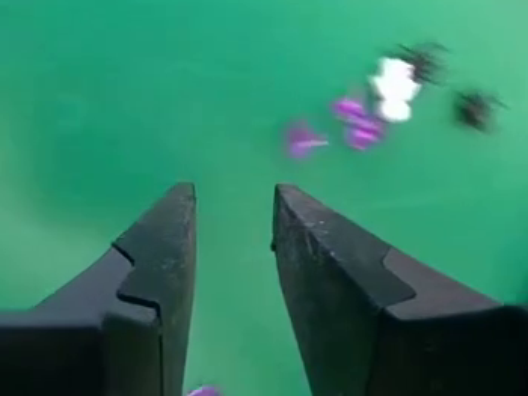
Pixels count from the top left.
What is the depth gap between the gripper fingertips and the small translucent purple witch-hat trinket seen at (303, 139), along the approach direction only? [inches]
6.5

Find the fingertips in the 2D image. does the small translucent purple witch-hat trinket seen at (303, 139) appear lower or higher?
higher

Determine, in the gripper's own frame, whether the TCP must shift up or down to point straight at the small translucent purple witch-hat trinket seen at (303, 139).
down

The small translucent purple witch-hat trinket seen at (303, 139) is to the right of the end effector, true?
yes

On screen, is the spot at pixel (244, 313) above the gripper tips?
no

